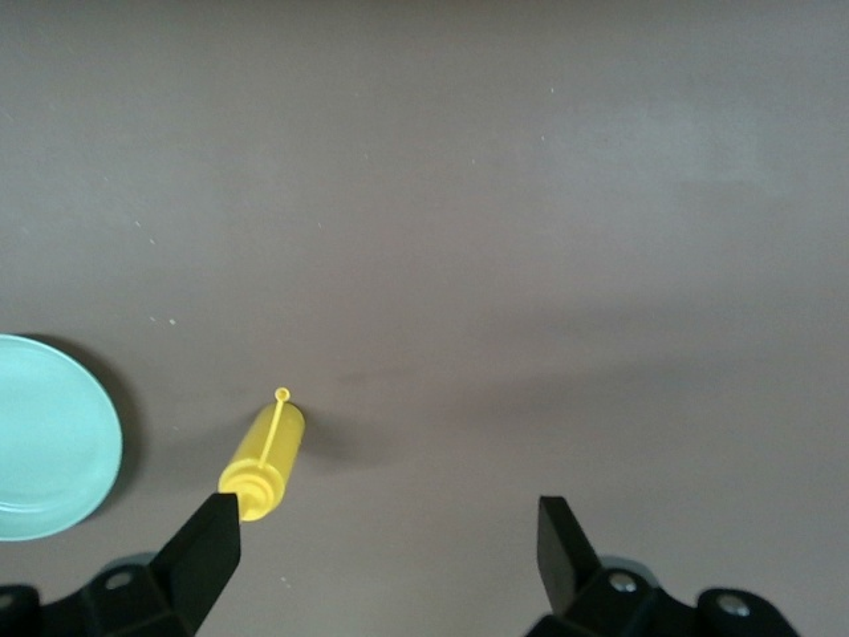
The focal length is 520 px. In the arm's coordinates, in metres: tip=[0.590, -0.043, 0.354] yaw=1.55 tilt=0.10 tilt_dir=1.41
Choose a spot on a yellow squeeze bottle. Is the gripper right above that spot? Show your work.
Yellow squeeze bottle: pixel (258, 471)
Spot straight below the gripper: (376, 335)
Error right in the picture ≈ -0.089 m
Error up in the picture ≈ -0.075 m
Picture right, in the arm's axes = (cos(yaw), sin(yaw)) = (cos(1.55), sin(1.55)) = (0.021, 1.000)
Picture up, in the arm's axes = (-sin(yaw), cos(yaw)) = (-1.000, 0.021)
Move = error right · picture right + error up · picture up = -0.089 · (0.021, 1.000) + (-0.075) · (-1.000, 0.021) = (0.073, -0.091) m
Goal = tip + move = (0.590, -0.043) + (0.073, -0.091) = (0.663, -0.134) m
Length of the move = √(0.073² + (-0.091)²) = 0.117 m
Lined up (within 0.02 m)? 0.117 ≥ 0.02, so no
